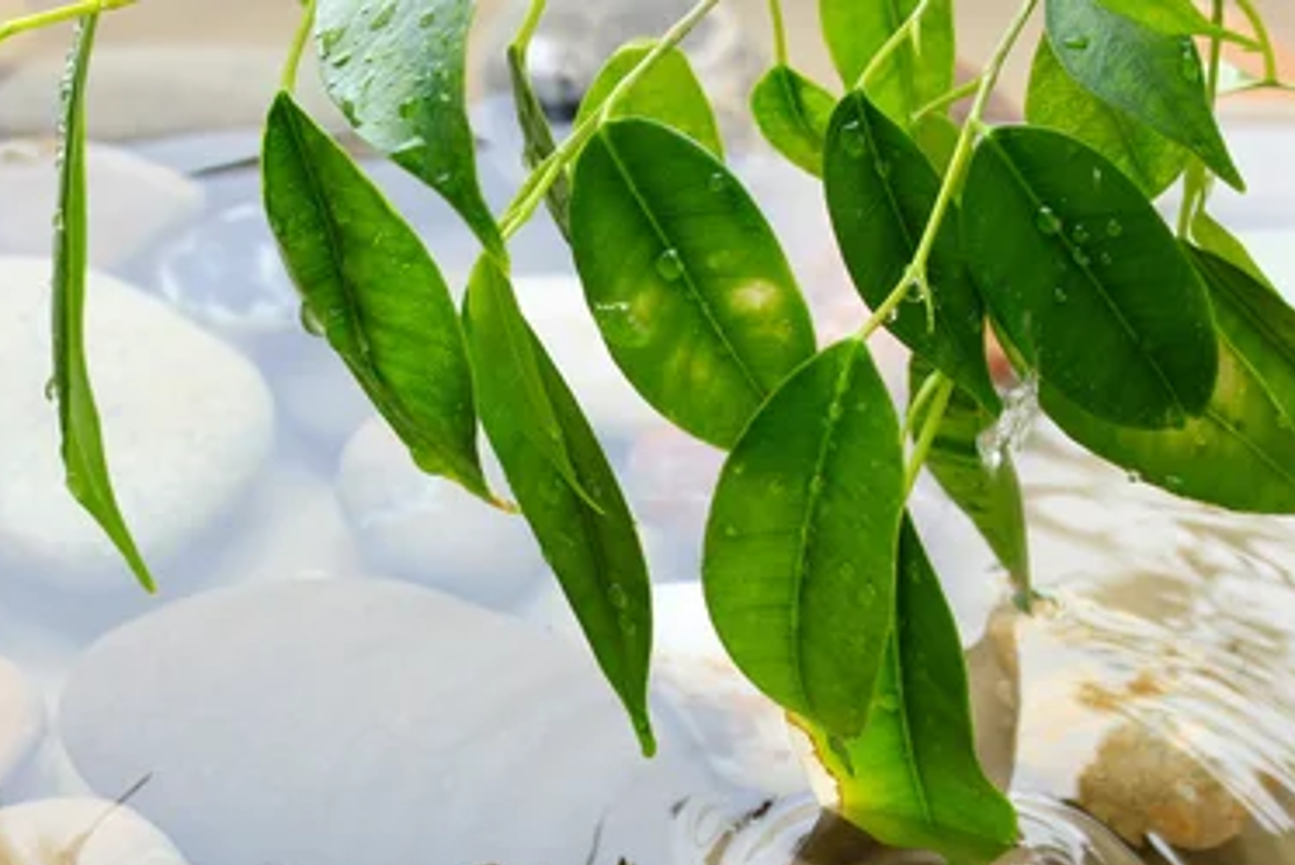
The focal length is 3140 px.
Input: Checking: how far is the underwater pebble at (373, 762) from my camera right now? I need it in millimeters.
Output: 537
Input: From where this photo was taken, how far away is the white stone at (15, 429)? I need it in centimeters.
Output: 60.7
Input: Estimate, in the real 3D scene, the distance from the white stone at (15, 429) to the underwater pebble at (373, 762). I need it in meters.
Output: 0.118
